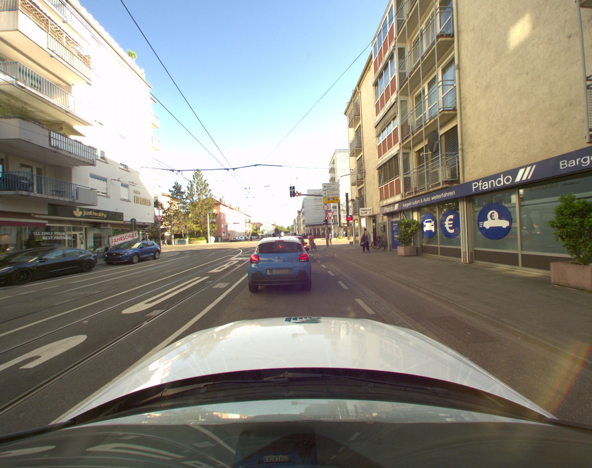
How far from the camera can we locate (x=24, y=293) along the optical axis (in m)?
7.14

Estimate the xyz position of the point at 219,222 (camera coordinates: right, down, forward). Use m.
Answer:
(-25.52, -3.11, 69.72)

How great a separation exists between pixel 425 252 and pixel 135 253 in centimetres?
1816

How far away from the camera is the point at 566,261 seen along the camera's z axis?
492 cm

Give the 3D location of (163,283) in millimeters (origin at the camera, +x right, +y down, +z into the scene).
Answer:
(-4681, 1695, 7565)

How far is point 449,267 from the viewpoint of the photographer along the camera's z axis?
7.63 m

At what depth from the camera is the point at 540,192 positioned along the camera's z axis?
852 centimetres

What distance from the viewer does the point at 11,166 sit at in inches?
505

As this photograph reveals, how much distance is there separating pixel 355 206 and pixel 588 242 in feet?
51.9

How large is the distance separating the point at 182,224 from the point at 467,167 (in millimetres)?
73783

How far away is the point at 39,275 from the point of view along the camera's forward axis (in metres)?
9.67

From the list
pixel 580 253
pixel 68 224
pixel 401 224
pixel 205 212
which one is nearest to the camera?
pixel 580 253

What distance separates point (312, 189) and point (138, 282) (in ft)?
226

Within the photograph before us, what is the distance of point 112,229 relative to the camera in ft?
67.5

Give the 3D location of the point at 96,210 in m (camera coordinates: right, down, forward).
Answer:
(-15.70, -1.69, 17.06)

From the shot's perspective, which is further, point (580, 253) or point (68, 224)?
point (68, 224)

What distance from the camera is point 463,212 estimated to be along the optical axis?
825 cm

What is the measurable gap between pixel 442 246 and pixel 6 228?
892 inches

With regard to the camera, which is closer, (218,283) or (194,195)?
(218,283)

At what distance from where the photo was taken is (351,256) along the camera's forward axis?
12.7 meters

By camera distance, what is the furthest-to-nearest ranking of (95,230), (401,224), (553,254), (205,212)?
1. (205,212)
2. (95,230)
3. (401,224)
4. (553,254)

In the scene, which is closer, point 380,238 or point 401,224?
point 401,224

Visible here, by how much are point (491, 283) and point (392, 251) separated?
877 centimetres
